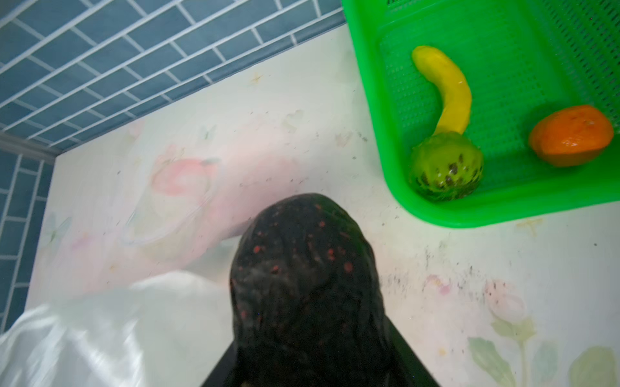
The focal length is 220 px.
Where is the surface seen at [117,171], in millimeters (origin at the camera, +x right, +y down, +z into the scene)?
(-481, -68, 530)

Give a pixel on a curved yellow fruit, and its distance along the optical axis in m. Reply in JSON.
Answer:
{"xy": [446, 87], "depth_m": 0.286}

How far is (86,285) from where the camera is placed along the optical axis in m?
0.47

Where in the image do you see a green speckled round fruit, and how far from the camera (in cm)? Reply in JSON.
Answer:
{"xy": [446, 174], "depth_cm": 22.4}

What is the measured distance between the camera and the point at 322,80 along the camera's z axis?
39.7cm

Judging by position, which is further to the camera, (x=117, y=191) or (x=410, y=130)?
(x=117, y=191)

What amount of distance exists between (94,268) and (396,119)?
0.67 meters

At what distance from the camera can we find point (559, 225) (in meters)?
0.24

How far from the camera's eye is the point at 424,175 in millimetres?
237

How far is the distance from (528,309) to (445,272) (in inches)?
3.33

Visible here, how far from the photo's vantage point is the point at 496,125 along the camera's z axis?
286mm

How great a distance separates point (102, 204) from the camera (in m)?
0.52

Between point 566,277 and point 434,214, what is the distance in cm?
17.7

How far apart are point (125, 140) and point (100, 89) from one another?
0.376 ft

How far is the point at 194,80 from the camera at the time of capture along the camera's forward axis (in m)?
0.52

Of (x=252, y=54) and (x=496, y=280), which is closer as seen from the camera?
(x=496, y=280)

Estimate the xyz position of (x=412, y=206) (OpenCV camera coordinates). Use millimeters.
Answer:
(94, 5, 209)

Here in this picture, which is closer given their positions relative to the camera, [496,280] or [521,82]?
[496,280]

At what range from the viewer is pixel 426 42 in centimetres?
34.5
